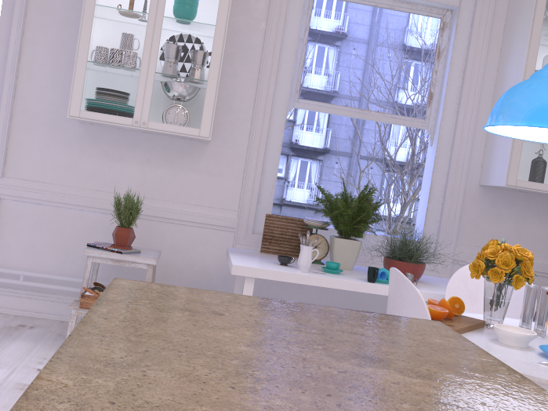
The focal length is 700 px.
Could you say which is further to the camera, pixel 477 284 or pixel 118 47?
pixel 118 47

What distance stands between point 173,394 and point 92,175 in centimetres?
380

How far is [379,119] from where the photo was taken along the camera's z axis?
4.65 m

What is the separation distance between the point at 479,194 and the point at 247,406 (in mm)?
4156

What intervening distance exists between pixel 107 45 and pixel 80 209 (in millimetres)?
1063

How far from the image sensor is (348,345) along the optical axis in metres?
1.06

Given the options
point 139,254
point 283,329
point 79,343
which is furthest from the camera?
point 139,254

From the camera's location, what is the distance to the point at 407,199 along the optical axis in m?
6.35

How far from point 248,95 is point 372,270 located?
4.92 ft

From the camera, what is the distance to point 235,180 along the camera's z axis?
445 centimetres

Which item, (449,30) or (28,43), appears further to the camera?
(449,30)

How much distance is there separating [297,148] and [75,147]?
12.5ft

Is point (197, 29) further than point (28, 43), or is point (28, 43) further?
point (28, 43)

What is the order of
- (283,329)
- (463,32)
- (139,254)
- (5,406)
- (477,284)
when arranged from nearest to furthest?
(283,329)
(5,406)
(477,284)
(139,254)
(463,32)

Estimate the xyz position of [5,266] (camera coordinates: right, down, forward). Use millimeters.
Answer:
(-1671, 379, 4329)

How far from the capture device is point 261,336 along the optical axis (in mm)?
1030

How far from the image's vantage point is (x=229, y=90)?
441cm

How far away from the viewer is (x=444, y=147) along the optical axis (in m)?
4.61

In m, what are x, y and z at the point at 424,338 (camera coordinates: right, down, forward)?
(0.26, 0.23, 1.21)

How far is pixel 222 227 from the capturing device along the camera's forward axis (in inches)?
175

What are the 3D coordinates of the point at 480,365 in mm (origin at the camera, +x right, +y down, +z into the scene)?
(317, 244, 1067)

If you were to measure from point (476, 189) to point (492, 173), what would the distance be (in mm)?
218

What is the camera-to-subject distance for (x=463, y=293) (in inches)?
134
